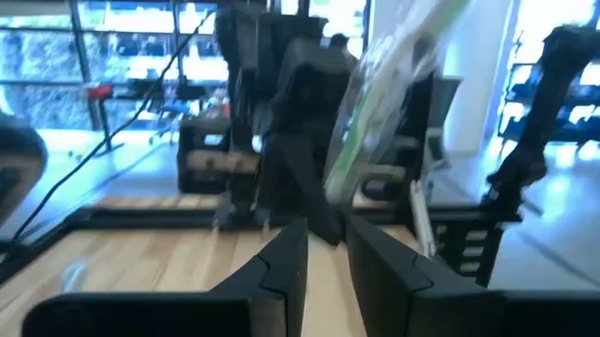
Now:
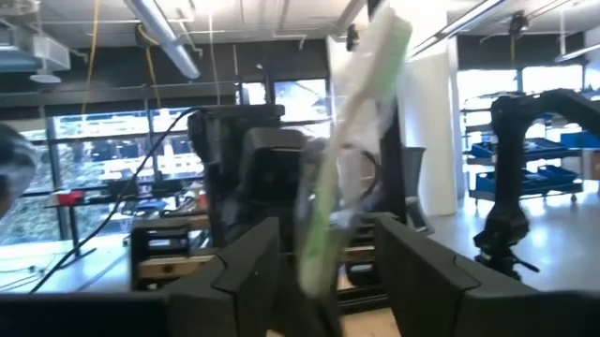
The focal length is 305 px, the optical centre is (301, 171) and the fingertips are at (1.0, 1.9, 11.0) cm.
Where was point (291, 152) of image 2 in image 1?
[329, 69]
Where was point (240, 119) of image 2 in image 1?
[282, 26]
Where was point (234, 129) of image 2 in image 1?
[276, 37]
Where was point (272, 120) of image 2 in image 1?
[313, 33]
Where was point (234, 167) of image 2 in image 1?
[273, 76]
